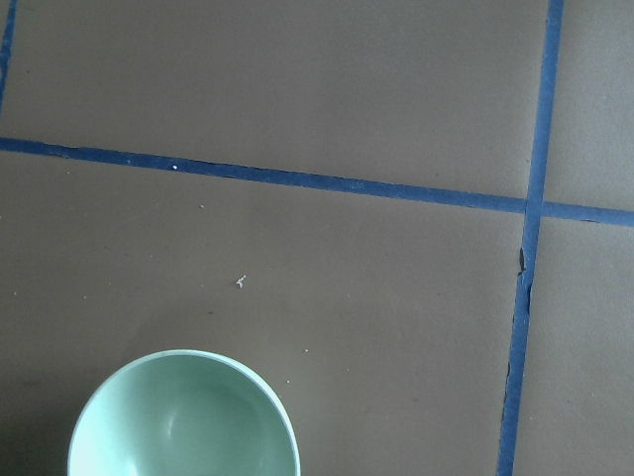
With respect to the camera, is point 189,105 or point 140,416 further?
point 189,105

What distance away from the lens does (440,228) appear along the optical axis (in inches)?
12.28

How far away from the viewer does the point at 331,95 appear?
32.4cm

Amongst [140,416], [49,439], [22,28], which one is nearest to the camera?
[140,416]

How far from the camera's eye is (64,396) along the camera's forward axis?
32.5cm

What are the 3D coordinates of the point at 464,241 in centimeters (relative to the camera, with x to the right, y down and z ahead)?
(9.9, 0.3, 31.0)

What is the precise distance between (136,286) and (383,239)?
0.585 feet

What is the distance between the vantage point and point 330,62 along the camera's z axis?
0.326 m

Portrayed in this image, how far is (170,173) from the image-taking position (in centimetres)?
33.0

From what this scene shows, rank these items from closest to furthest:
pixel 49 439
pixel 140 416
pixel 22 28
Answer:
1. pixel 140 416
2. pixel 49 439
3. pixel 22 28

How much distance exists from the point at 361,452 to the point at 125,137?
27.7cm

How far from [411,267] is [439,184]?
0.060 meters

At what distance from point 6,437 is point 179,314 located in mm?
154

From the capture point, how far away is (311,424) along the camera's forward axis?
31.0 cm

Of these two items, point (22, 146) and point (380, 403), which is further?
point (22, 146)

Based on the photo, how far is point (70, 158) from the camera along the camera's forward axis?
13.27 inches

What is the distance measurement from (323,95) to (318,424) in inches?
8.97

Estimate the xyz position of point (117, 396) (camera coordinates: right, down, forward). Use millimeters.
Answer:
(-120, 96, 275)

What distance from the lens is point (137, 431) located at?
0.292 metres

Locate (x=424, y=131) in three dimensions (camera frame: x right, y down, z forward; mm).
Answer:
(74, -73, 317)

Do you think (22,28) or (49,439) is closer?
(49,439)

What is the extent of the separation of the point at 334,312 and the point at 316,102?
0.148 m

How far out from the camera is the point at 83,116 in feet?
1.111
